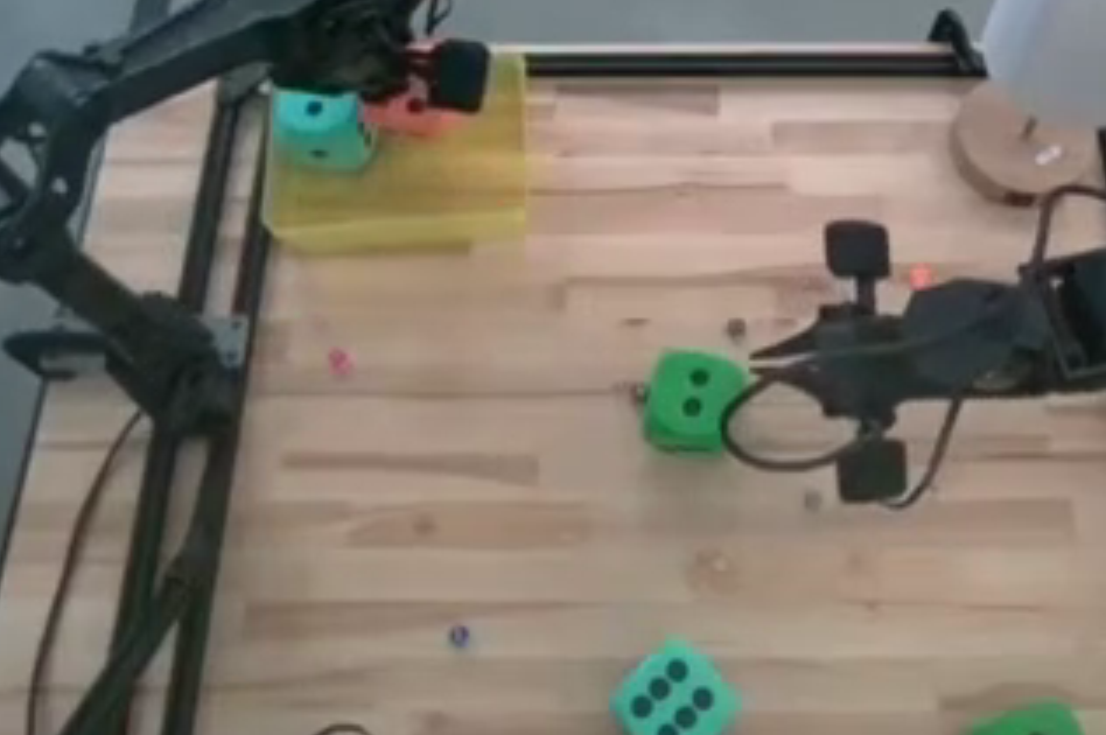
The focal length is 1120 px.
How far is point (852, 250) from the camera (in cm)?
74.1
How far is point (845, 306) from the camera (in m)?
0.749
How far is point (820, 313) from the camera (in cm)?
74.8
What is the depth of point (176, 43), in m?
0.738
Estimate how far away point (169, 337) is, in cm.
89.8
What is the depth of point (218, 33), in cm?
75.4
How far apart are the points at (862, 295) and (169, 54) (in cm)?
48.7
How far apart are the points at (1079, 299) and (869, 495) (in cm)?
18.2
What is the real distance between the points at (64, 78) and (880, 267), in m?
0.538
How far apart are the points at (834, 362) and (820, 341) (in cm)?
1.7
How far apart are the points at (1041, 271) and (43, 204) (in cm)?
61.1
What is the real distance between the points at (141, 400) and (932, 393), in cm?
66.3
